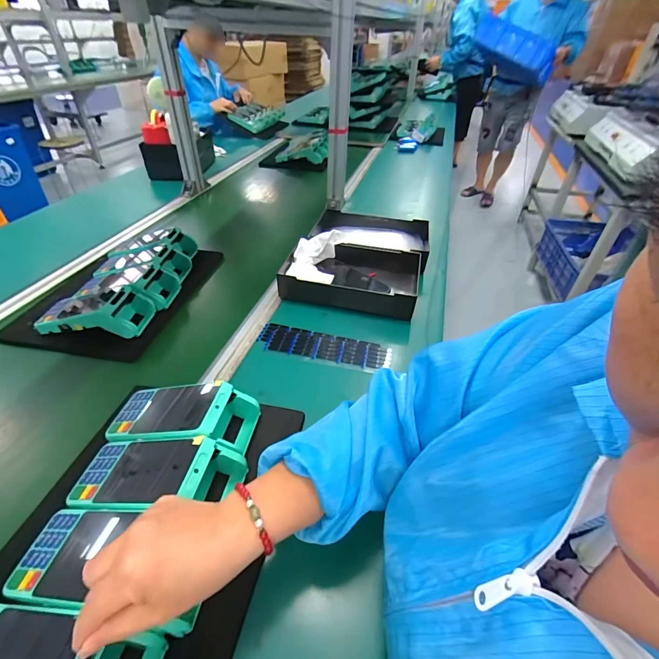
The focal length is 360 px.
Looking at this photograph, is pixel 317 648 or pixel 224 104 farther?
pixel 224 104

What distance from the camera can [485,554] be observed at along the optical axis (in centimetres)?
20.0

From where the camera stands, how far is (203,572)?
0.243 meters

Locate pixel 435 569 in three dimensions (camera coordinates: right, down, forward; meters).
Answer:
(0.068, 0.153, 0.228)

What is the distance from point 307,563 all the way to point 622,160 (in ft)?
5.845

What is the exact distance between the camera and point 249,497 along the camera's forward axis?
279 millimetres

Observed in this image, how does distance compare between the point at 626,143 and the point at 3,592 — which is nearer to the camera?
the point at 3,592

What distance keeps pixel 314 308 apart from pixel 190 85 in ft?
5.300

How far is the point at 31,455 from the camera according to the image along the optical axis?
546mm

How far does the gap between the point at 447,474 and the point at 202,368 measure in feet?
1.563

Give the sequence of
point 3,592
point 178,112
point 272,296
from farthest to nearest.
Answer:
1. point 178,112
2. point 272,296
3. point 3,592

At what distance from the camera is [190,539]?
25.1 cm

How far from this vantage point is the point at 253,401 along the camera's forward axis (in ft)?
1.465

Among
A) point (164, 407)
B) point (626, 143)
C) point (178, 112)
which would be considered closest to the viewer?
point (164, 407)

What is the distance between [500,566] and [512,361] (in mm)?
127

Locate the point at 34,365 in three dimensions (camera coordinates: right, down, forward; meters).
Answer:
(-0.480, 0.059, 0.579)

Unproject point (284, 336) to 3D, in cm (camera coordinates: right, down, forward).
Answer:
(-7.6, 1.1, 59.6)

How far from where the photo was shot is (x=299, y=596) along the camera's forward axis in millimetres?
333

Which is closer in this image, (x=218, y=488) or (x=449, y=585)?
(x=449, y=585)

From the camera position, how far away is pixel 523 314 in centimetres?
28.7

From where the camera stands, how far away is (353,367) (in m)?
0.548

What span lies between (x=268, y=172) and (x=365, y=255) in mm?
723

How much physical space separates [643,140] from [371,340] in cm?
153.7
